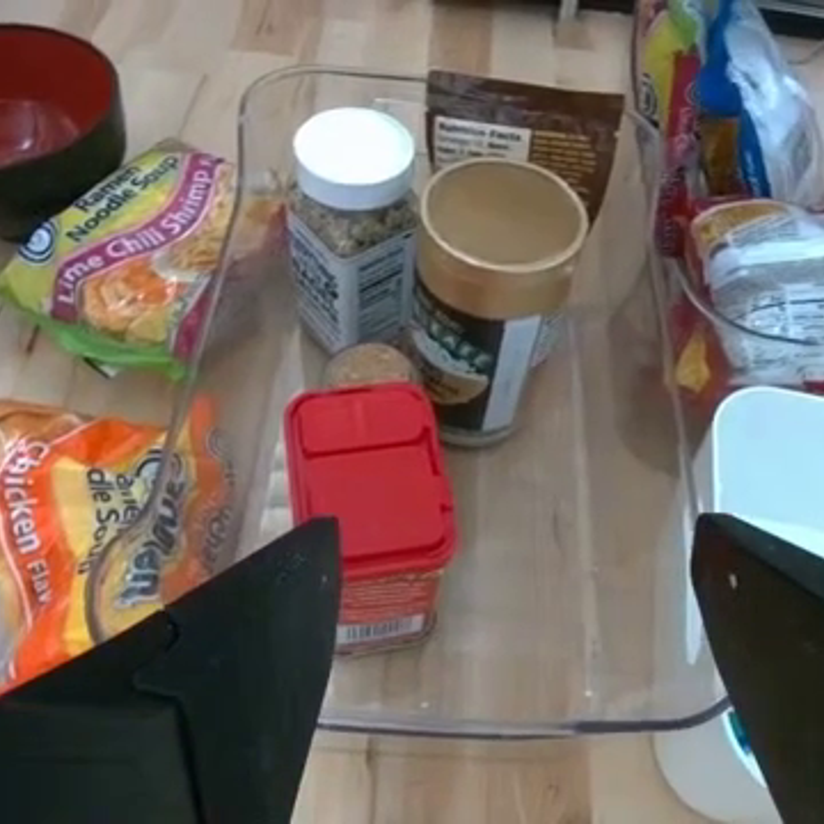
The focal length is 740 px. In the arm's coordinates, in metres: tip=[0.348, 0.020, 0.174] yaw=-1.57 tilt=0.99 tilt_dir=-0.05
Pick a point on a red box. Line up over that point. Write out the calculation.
Red box: pixel (371, 509)
Going straight down, the gripper lands at: (454, 793)
Error right in the picture ≈ -0.031 m
Error up in the picture ≈ 0.062 m
Picture right, in the arm's axes = (cos(yaw), sin(yaw)) = (cos(-1.57), sin(-1.57)) = (0.001, -1.000)
Picture up, in the arm's axes = (-sin(yaw), cos(yaw)) = (1.000, 0.001)
Move = error right × picture right + error up × picture up = -0.031 × (0.001, -1.000) + 0.062 × (1.000, 0.001) = (0.062, 0.031) m
Target = tip + move = (0.348, 0.020) + (0.062, 0.031) = (0.410, 0.051) m
Length of the move = √(0.062² + 0.031²) = 0.069 m
Lined up before the move (within 0.02 m)? 0.069 ≥ 0.02, so no
